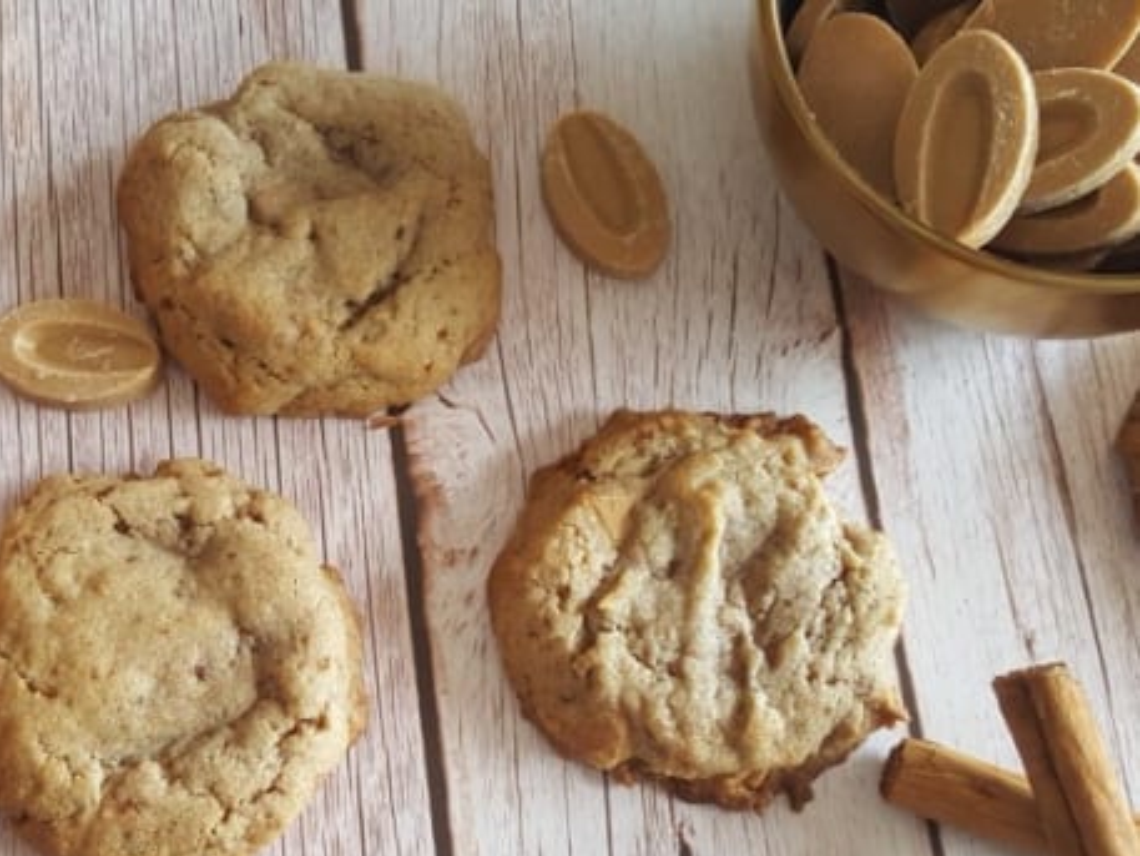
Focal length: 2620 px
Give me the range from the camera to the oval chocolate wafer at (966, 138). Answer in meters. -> 0.440 m
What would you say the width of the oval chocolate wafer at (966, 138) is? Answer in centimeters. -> 2.3 cm
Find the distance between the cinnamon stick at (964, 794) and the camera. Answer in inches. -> 17.7 in
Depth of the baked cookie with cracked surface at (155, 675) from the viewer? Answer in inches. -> 17.1 in
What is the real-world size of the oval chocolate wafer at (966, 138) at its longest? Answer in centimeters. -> 3.5 cm
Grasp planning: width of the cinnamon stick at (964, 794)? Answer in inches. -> 0.5 in
